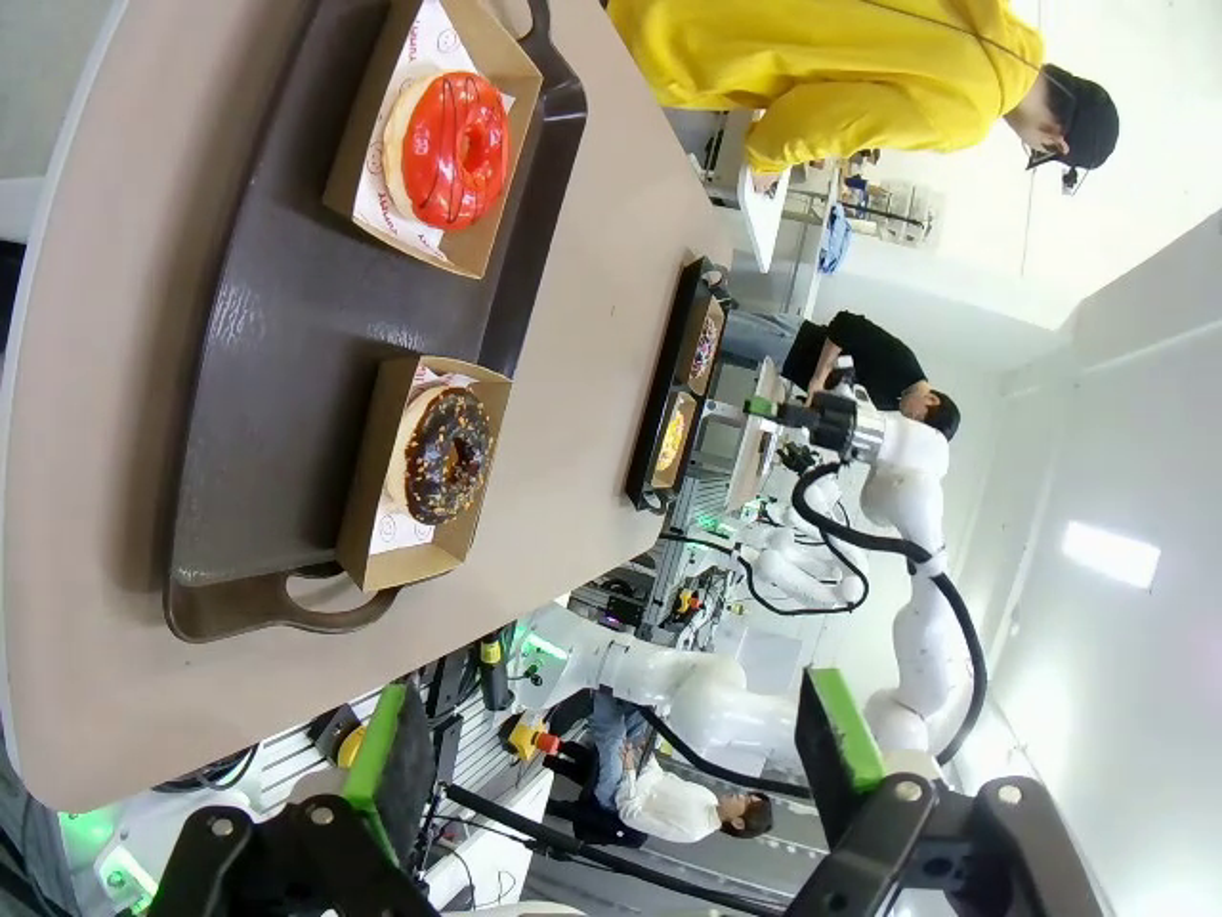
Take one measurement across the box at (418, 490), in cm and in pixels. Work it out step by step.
True size ≈ 15.1 cm
Edges: (395, 586), (450, 359)
Apparent size = sqrt((450 - 395)^2 + (586 - 359)^2) = 234 px
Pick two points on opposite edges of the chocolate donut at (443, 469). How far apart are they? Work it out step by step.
True size ≈ 9.1 cm
Edges: (423, 523), (462, 388)
Apparent size = sqrt((462 - 423)^2 + (523 - 388)^2) = 141 px
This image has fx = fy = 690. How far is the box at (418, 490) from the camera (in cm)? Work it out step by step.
Distance from the camera = focal length * true size / apparent size = 690 * 15.1 / 234 = 44.5 cm
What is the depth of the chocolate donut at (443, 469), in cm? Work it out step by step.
Distance from the camera = focal length * true size / apparent size = 690 * 9.1 / 141 = 44.5 cm
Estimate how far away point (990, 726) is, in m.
3.48
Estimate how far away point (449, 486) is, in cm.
45.1
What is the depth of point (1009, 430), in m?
4.51
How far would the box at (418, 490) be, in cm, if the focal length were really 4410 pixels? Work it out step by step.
Distance from the camera = focal length * true size / apparent size = 4410 * 15.1 / 234 = 284.6 cm
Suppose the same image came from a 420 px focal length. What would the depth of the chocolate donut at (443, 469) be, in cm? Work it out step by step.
Distance from the camera = focal length * true size / apparent size = 420 * 9.1 / 141 = 27.1 cm
